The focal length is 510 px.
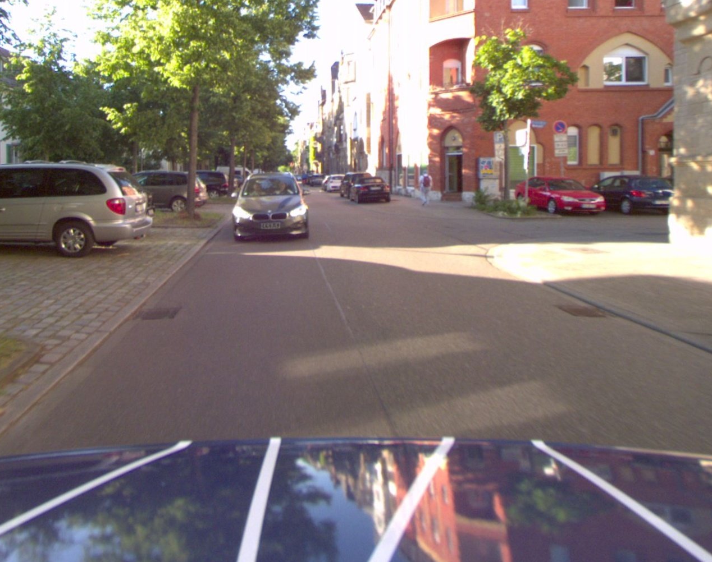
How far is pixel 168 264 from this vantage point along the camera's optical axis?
30.7ft

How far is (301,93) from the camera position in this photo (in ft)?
90.3

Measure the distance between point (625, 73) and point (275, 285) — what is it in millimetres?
25153

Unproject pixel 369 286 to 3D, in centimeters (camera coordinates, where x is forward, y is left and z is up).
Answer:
(807, -14, -7)

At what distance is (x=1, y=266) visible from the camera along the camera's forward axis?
8289 mm

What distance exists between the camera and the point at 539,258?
11.0m

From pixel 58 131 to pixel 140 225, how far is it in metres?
10.6

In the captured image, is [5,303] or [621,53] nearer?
[5,303]

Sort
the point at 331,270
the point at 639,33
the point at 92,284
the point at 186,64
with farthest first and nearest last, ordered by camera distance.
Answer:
the point at 639,33 > the point at 186,64 > the point at 331,270 > the point at 92,284

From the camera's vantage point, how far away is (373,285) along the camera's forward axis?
809 centimetres

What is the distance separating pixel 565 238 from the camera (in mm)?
14487

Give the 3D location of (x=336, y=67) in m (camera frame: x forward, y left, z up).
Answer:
(69.78, 2.97, 30.46)

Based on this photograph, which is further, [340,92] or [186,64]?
[340,92]

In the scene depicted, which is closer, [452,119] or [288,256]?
[288,256]

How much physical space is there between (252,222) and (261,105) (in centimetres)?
1550

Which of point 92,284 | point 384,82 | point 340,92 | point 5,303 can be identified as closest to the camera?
point 5,303

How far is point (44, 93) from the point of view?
17434 millimetres

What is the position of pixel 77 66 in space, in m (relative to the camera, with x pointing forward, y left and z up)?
(16.63, 10.38, 7.81)

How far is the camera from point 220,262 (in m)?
9.82

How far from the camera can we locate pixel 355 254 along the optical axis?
1098 cm

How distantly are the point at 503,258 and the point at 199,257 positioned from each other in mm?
6300

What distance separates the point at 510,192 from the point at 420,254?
16.5 metres

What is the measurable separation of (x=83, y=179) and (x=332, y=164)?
71.5 meters
